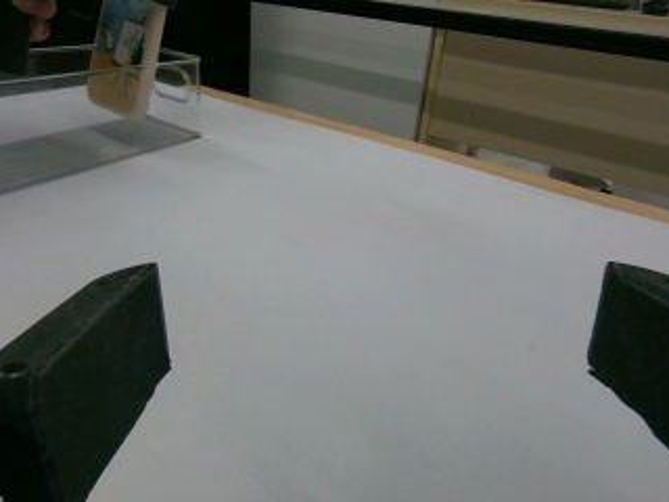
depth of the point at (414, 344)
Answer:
222 mm.
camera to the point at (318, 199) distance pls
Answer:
That's 350 mm.
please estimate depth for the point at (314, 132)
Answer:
It's 490 mm away.
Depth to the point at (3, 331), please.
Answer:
Maybe 208 mm.
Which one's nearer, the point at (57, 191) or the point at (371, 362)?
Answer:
The nearer one is the point at (371, 362).
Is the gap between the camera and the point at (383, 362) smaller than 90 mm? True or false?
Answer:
False
